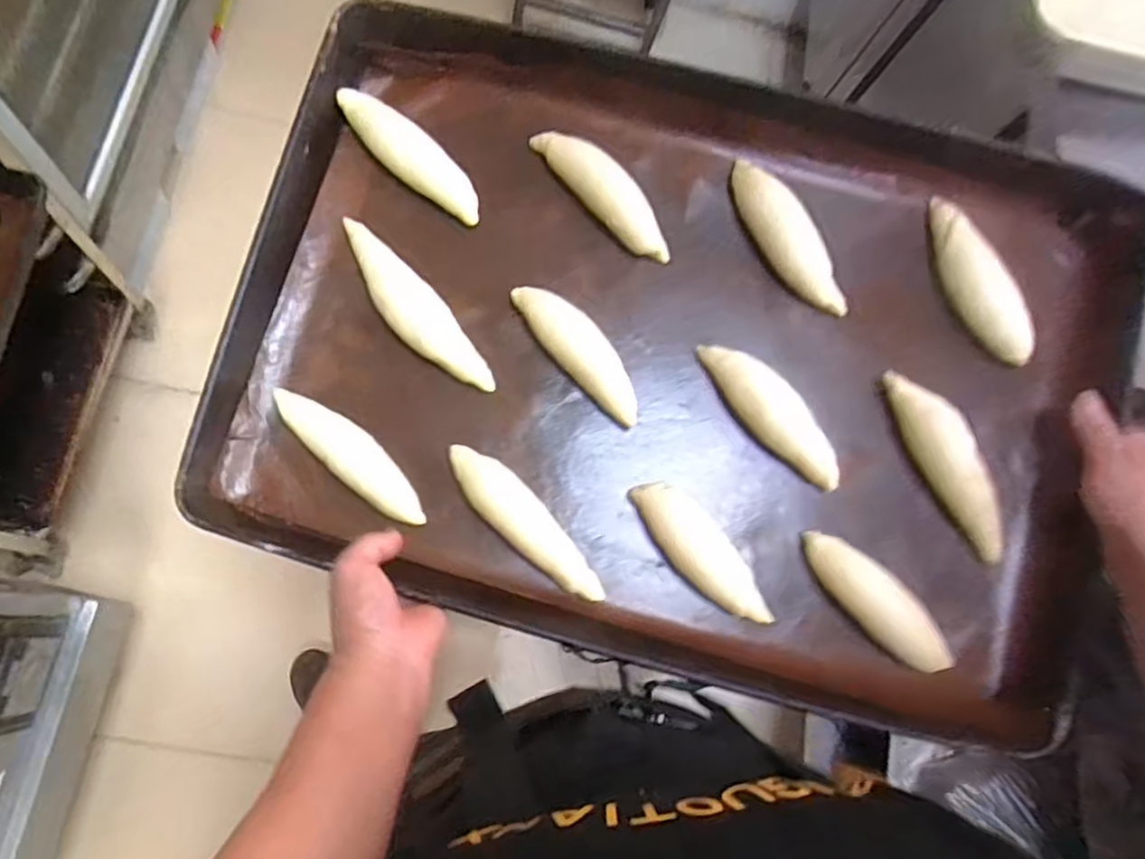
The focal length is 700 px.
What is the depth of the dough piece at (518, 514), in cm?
49.6
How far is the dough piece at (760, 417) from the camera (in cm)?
50.4
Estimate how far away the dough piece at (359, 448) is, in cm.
49.9
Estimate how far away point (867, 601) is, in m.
0.470
